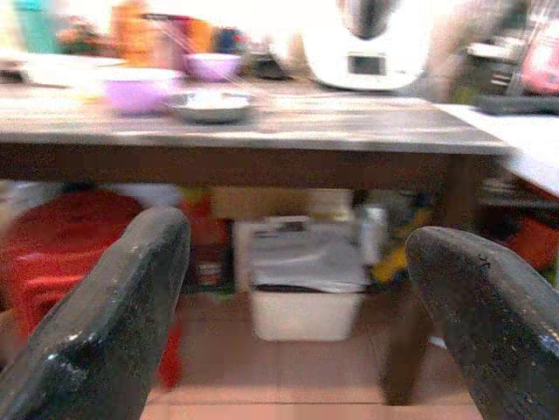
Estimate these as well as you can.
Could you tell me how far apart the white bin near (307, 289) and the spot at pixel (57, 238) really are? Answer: 0.615 metres
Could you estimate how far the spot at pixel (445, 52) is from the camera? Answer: 1.119 metres
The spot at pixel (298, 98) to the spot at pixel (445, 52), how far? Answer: 0.622 metres
